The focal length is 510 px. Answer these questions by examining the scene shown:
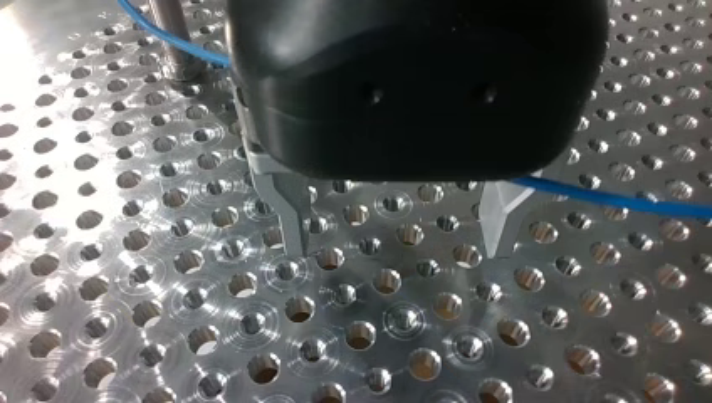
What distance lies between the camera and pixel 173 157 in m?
0.192

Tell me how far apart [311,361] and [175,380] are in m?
0.037

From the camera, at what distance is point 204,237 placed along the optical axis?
170mm

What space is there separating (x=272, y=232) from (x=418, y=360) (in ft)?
0.210

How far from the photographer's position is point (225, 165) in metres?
0.190

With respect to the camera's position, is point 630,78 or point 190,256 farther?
point 630,78

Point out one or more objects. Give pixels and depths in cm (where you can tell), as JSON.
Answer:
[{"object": "blue cable", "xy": [607, 200]}, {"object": "upright post", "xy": [170, 17], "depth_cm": 19.8}]

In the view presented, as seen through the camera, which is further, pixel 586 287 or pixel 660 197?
pixel 660 197

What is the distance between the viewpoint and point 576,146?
19.7cm

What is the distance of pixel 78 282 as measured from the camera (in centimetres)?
15.9

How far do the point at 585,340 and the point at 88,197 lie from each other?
0.170 metres

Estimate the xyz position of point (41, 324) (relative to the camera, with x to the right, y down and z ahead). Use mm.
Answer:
(-94, 32, 150)

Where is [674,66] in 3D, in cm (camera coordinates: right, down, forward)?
(14.0, -6.8, 23.0)

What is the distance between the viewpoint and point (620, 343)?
0.494 ft

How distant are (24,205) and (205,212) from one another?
0.063 meters

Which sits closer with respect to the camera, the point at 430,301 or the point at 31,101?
the point at 430,301

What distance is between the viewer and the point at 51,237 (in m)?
0.169

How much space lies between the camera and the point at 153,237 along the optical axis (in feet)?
0.557
